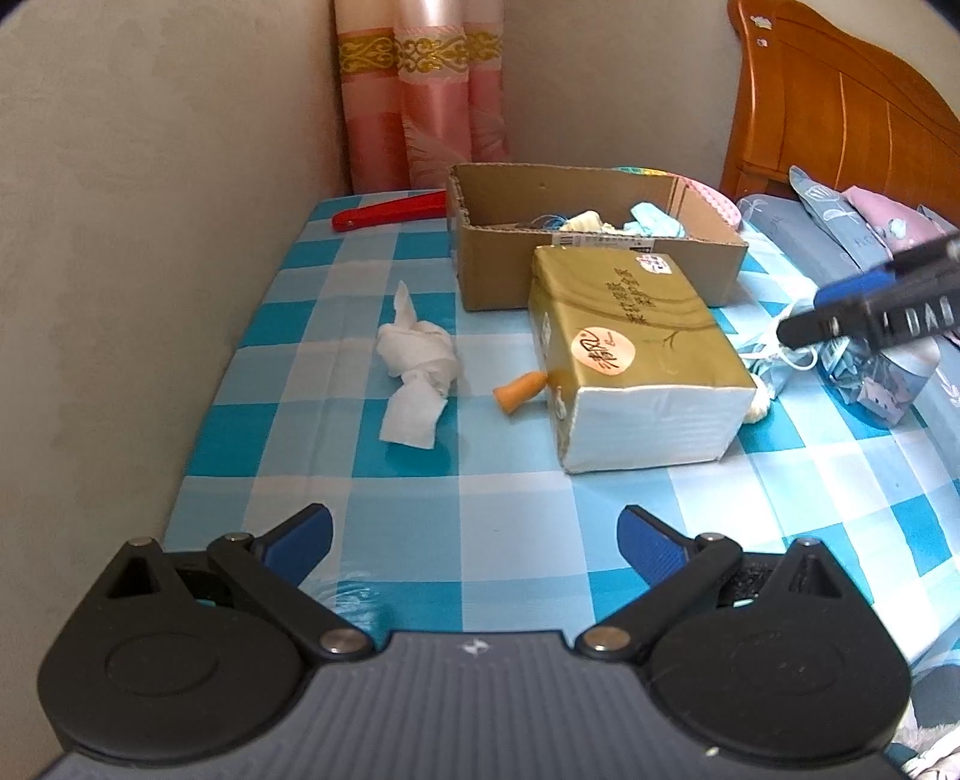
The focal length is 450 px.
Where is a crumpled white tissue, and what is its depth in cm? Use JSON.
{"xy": [417, 372], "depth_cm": 23.8}
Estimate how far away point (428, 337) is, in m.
0.249
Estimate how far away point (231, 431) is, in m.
0.244
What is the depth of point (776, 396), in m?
0.261
